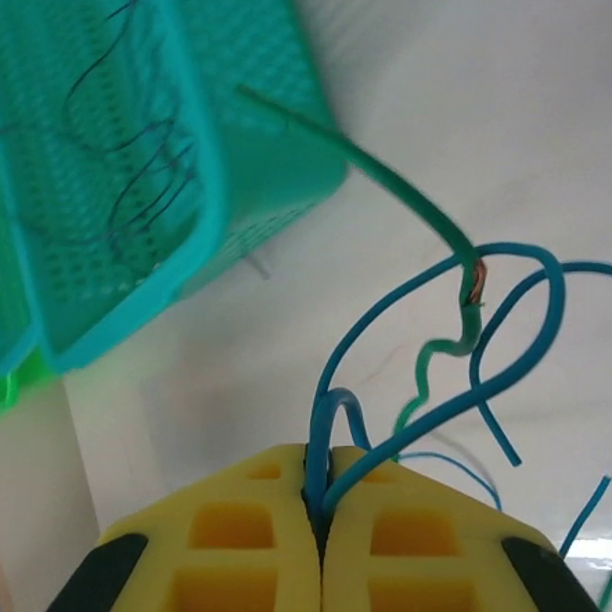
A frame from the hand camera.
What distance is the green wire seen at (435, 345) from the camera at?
25.2 cm.
